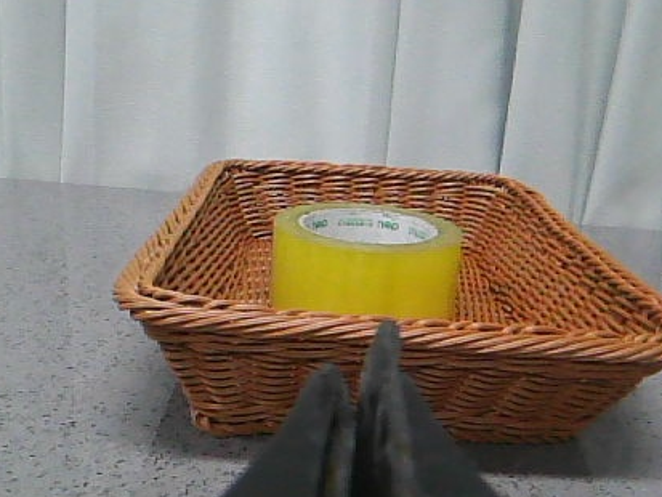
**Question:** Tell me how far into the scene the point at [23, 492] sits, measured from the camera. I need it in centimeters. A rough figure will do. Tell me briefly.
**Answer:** Maybe 30 centimeters.

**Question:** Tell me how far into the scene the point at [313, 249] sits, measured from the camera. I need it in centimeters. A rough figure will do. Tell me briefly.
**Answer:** Maybe 41 centimeters.

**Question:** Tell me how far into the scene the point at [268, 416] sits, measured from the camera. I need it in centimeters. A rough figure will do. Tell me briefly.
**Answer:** Maybe 33 centimeters.

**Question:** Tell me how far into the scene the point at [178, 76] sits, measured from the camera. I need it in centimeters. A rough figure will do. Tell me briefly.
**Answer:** Maybe 76 centimeters.

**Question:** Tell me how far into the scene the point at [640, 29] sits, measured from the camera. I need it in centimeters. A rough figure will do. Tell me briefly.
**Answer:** Maybe 75 centimeters.

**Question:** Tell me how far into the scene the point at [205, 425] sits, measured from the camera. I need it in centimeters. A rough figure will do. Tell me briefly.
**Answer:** Maybe 34 centimeters.

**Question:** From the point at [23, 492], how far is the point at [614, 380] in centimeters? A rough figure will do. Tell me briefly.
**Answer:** I'd say 23 centimeters.

